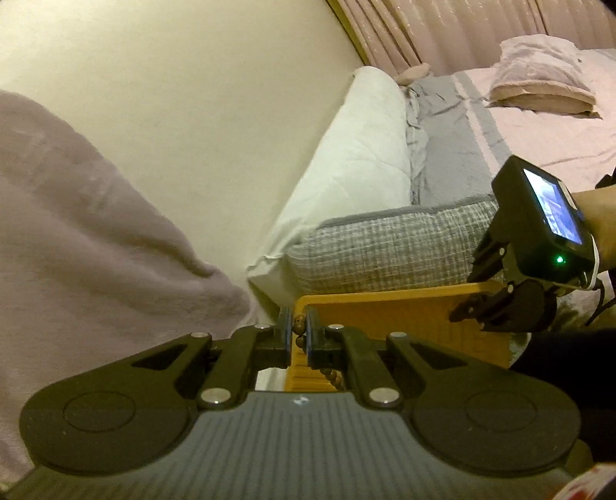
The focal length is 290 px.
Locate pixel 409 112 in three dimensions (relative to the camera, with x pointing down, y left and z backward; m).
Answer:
(-0.610, -0.504, -1.169)

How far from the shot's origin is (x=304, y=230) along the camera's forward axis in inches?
18.41

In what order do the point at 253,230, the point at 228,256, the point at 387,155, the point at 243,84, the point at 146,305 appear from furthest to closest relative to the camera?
the point at 387,155
the point at 243,84
the point at 253,230
the point at 228,256
the point at 146,305

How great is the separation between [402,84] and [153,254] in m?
1.971

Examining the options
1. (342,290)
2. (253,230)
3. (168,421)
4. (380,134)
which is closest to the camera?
(168,421)

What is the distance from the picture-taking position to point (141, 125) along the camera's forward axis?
0.384 metres

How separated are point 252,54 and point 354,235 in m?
0.633

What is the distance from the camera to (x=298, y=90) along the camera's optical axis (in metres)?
0.856

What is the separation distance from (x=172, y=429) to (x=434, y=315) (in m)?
0.318

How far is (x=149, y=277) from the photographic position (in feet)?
1.036

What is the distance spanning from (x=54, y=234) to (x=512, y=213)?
16.24 inches

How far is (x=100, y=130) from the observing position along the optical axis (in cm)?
31.9

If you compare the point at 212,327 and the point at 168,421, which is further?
the point at 212,327

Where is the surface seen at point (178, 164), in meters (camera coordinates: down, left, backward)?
(-0.134, 0.207, -0.441)

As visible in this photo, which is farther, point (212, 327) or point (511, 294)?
point (212, 327)

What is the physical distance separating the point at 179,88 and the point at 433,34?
2.042 meters

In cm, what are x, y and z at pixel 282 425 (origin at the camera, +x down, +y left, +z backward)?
(3.7, 0.4, -5.0)

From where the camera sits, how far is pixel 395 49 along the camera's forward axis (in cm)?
170.8

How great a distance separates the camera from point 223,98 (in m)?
0.557

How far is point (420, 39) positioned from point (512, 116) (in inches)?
51.56

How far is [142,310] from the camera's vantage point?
0.992 ft

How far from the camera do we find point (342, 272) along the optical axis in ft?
1.316

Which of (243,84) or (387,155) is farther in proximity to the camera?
(387,155)
